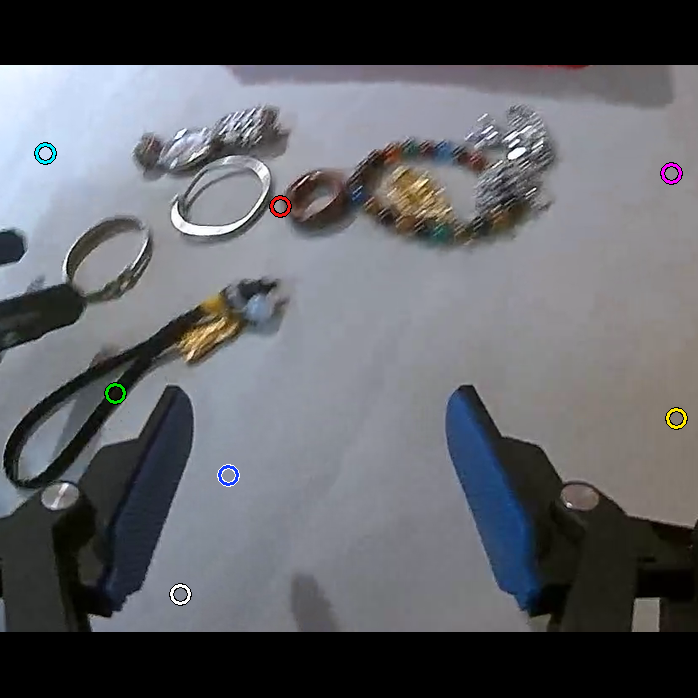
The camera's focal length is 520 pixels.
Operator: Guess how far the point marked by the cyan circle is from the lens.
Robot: approximately 30.5 cm
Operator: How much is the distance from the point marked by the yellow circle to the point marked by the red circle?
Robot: approximately 18.0 cm
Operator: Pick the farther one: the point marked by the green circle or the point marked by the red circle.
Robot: the point marked by the red circle
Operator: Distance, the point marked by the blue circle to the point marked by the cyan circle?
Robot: approximately 28.4 cm
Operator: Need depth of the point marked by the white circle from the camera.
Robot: approximately 15.3 cm
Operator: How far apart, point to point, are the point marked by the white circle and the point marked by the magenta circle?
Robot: approximately 24.9 cm
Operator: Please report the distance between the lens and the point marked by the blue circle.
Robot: approximately 17.0 cm
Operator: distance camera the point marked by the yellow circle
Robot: approximately 14.3 cm
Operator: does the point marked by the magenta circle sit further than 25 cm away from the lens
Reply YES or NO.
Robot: NO
